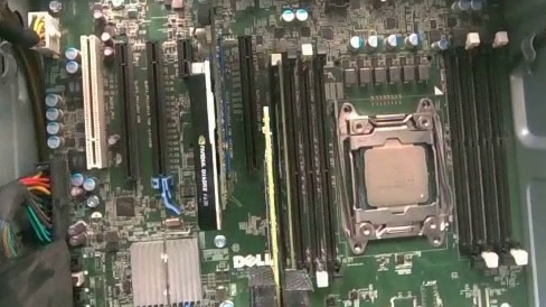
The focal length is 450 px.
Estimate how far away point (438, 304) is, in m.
0.30
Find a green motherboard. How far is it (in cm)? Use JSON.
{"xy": [422, 281], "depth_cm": 30.5}
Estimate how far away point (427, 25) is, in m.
0.31
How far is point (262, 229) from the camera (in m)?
0.30
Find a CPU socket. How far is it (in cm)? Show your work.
Pixel: (394, 188)
Edge pixels: (385, 114), (399, 236)
Apparent size = √((399 - 385)² + (236 - 114)²) = 123 px
Real size ≈ 8.4 cm
Depth = focal length · real size / apparent size = 450 · 8.4 / 123 = 30.7 cm
